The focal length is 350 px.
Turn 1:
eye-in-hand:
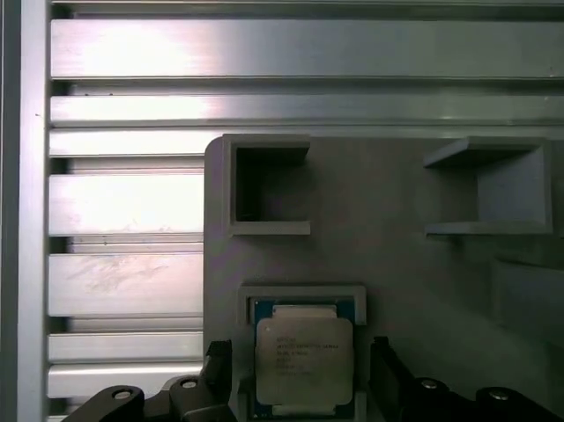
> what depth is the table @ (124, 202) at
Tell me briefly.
The table @ (124, 202) lies at roughly 17.5 centimeters from the camera.
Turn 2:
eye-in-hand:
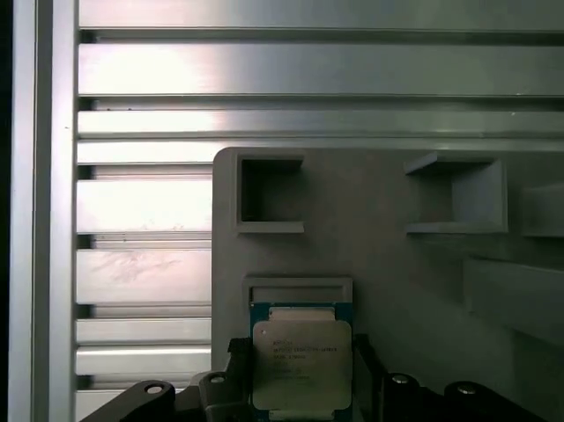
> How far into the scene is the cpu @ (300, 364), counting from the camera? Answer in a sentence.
The distance between the camera and the cpu @ (300, 364) comes out to 14.8 centimeters.
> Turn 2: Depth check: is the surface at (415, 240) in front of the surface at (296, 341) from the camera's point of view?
no
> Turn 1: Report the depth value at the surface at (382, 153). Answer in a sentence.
The camera sees the surface at (382, 153) at a depth of 17.3 centimeters.
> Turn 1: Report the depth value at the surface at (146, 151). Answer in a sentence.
The surface at (146, 151) has a depth from the camera of 17.7 centimeters.
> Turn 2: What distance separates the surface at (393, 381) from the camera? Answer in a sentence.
Looking through the camera, the surface at (393, 381) is about 11.1 centimeters away.
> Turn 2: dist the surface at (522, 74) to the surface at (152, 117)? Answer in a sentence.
Measured in 3D, the distance from the surface at (522, 74) to the surface at (152, 117) is 22.2 centimeters.
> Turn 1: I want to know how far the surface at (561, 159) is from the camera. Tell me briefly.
The surface at (561, 159) sits 17.5 centimeters from the camera.
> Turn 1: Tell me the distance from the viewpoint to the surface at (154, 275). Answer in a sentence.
In camera coordinates, the surface at (154, 275) has a depth of 17.4 centimeters.
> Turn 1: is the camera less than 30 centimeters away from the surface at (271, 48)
yes
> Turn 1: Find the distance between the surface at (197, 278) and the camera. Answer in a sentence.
Looking through the camera, the surface at (197, 278) is about 17.4 centimeters away.
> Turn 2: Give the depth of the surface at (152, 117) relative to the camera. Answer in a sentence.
Along the camera's viewing axis, the surface at (152, 117) is 20.3 centimeters out.
